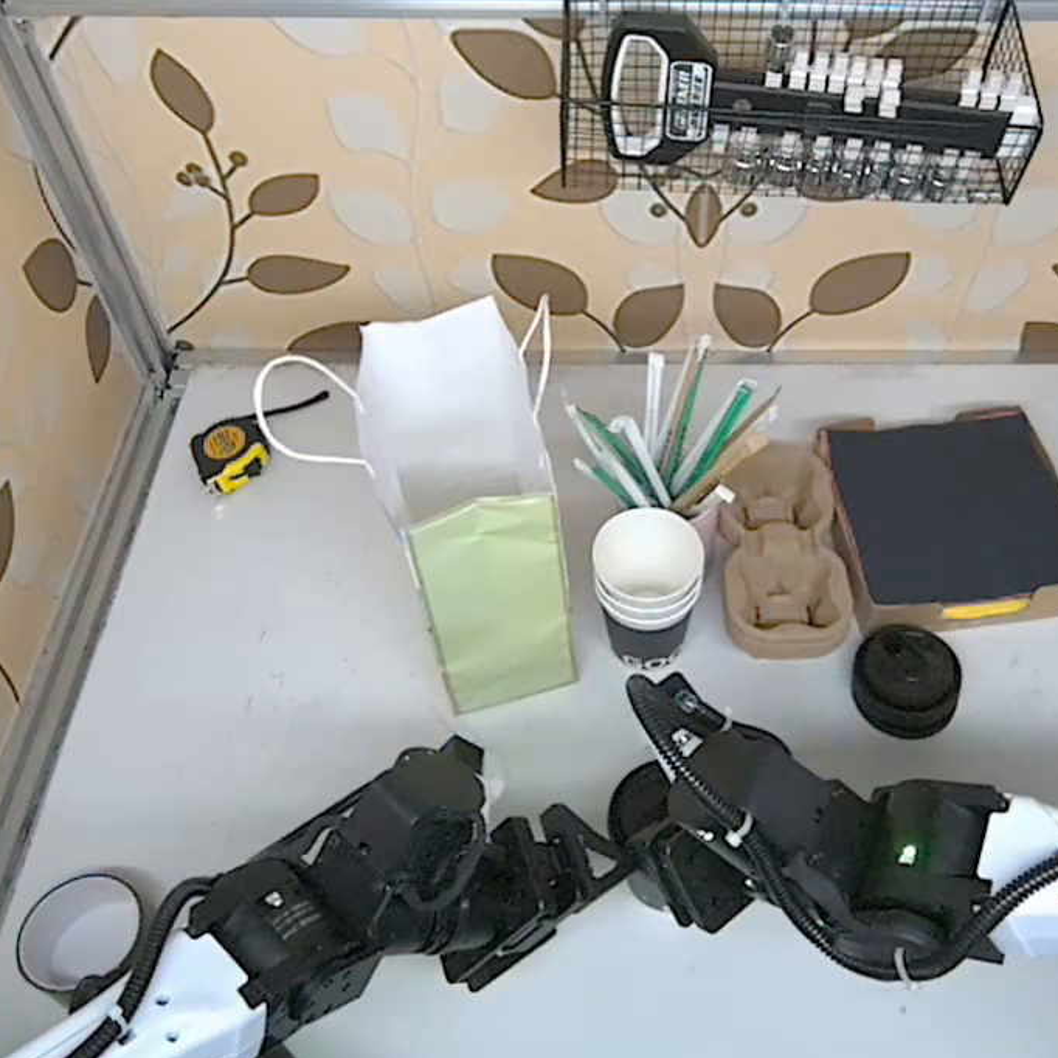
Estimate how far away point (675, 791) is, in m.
0.62
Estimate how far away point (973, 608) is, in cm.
98.8
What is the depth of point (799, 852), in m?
0.58
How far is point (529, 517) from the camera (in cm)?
79.3
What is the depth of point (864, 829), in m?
0.61
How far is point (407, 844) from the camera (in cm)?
62.1
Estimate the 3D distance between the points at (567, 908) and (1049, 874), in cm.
30.8
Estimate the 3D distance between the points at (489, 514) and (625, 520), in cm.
16.4
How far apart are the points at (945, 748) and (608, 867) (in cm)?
35.1
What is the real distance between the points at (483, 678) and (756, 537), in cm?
26.9
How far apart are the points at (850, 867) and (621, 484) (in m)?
0.38
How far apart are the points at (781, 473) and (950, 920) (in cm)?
56.0
